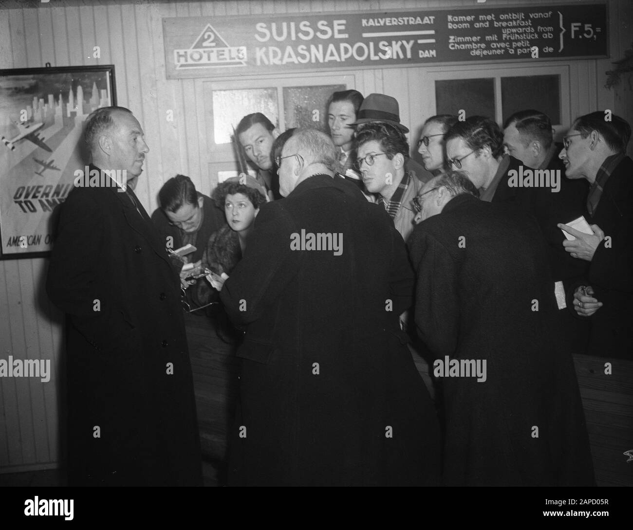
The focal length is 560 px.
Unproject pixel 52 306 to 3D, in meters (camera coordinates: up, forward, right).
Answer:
(-0.31, 4.21, -1.98)

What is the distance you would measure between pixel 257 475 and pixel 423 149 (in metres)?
2.19

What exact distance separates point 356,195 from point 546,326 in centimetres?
91

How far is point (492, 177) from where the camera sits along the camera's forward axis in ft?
9.39

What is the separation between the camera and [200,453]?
2795 mm

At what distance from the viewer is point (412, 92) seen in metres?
4.29

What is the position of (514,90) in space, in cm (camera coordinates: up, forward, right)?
(134, 430, 152)

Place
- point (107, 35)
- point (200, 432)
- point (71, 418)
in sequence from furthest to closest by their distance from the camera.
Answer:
point (107, 35)
point (200, 432)
point (71, 418)

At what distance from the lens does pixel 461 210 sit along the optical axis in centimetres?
218

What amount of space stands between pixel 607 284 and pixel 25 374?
401 cm

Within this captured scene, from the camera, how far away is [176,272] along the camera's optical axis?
2750mm

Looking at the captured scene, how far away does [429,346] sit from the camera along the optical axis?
88.4 inches

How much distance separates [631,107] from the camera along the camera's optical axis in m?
4.25

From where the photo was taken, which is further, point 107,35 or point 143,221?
point 107,35

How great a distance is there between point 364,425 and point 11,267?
3195 millimetres

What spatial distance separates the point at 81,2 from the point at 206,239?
197 centimetres

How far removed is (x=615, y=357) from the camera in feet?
8.34

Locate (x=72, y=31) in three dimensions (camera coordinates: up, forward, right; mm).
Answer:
(1708, 4109, -1789)

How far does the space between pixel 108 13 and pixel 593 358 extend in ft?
12.9

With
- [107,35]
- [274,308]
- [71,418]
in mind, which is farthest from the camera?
[107,35]

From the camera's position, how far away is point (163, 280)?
2.62m
